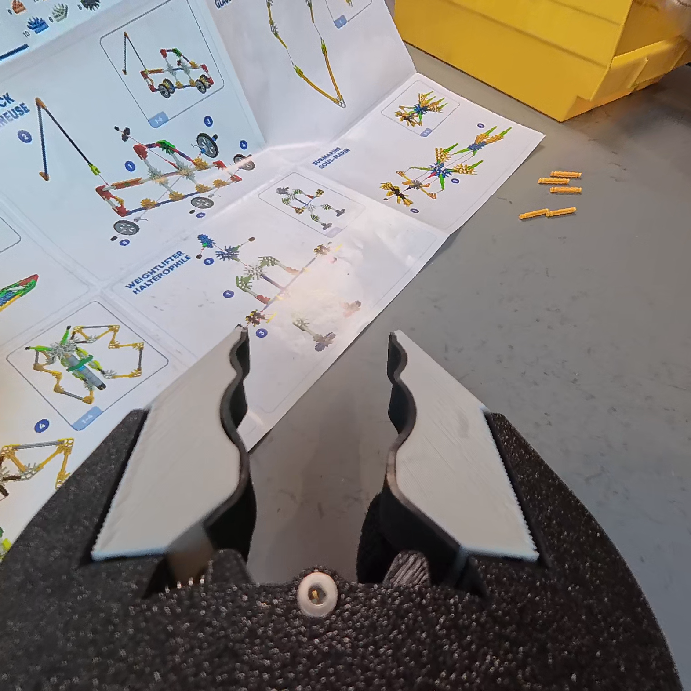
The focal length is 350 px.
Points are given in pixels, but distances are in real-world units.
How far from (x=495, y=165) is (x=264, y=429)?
0.304m

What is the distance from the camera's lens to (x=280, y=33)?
301 millimetres

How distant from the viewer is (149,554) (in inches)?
2.21

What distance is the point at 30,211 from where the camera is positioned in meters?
0.225

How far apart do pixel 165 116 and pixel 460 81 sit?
0.330m

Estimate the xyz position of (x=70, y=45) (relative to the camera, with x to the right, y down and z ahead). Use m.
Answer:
(-0.166, -0.179, 0.217)

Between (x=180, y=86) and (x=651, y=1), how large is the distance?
20.49 inches

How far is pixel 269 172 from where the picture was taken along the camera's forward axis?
29.8cm

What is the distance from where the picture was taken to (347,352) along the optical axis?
0.669 feet

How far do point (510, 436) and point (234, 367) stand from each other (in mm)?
79

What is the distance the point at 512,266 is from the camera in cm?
25.9

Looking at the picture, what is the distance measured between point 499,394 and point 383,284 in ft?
0.322

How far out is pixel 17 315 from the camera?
0.194 meters

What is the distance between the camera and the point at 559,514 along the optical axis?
0.224 feet

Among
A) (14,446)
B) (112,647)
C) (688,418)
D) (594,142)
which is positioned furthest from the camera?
(594,142)

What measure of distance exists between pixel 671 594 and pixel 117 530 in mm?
210

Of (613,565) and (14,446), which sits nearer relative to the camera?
(613,565)

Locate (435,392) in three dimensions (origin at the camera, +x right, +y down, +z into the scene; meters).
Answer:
(0.025, 0.014, 0.101)

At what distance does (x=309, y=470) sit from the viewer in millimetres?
163

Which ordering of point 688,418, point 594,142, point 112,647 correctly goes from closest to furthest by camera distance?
point 112,647
point 688,418
point 594,142

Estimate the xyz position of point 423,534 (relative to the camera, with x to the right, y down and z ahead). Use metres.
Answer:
(0.015, 0.037, 0.067)

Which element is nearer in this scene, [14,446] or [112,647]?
[112,647]

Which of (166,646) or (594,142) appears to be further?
(594,142)
